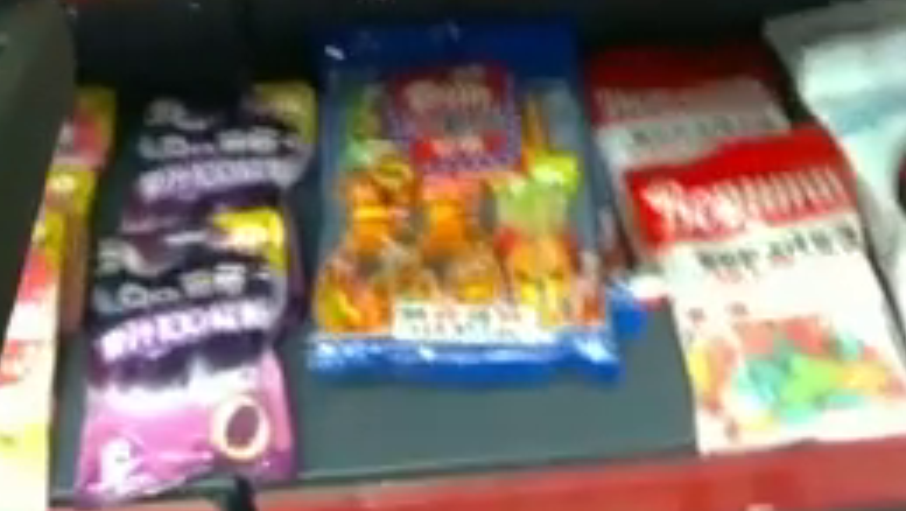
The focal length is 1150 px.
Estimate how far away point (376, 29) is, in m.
0.712
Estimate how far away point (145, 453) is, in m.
0.559
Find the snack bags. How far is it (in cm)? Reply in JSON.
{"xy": [456, 215], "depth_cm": 62.8}
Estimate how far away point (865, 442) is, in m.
0.583
